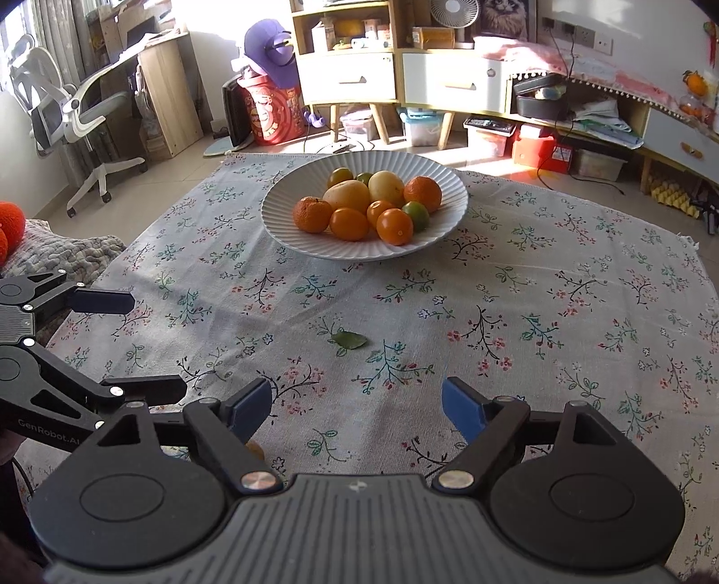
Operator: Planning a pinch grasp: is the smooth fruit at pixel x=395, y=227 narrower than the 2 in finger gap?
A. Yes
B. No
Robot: A
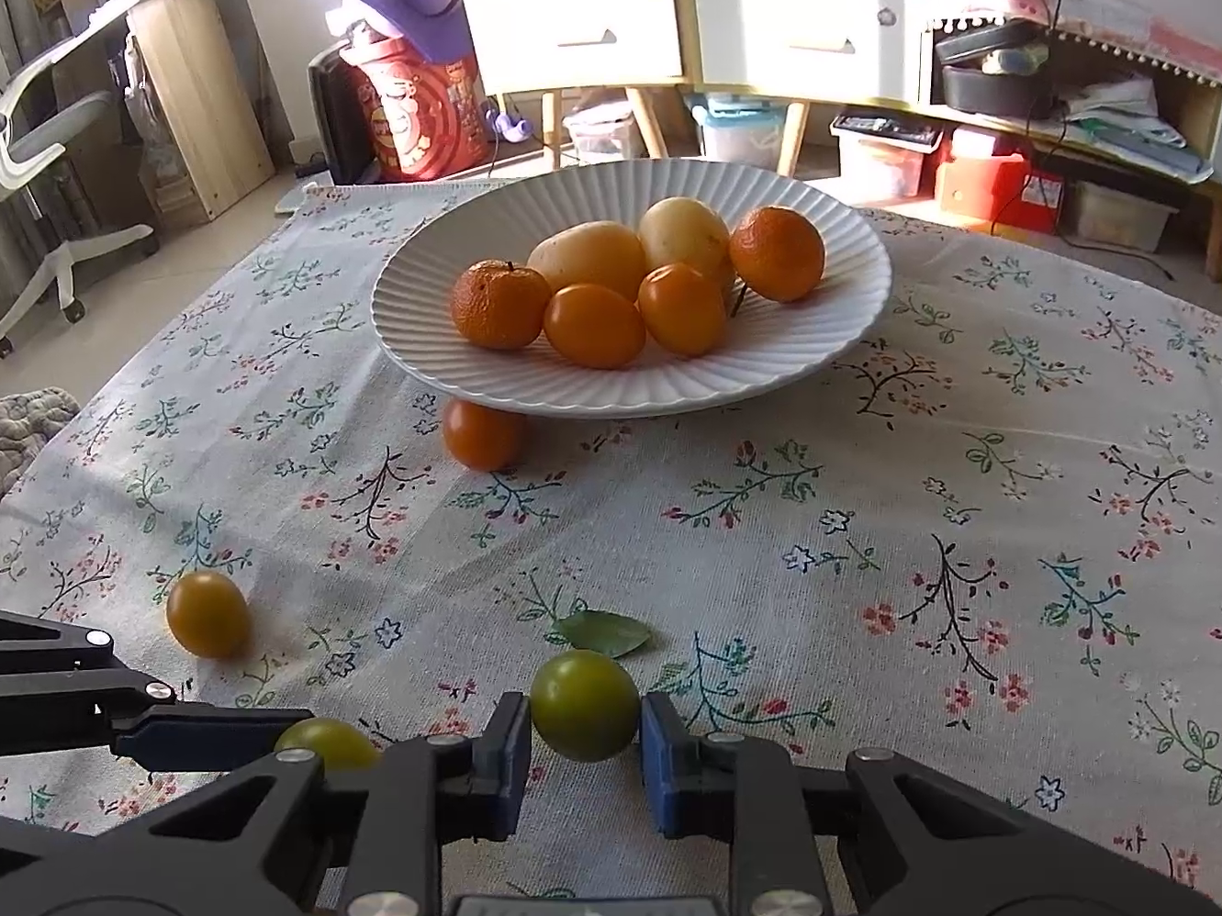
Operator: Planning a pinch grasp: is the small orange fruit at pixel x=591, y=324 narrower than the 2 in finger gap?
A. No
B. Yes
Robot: B
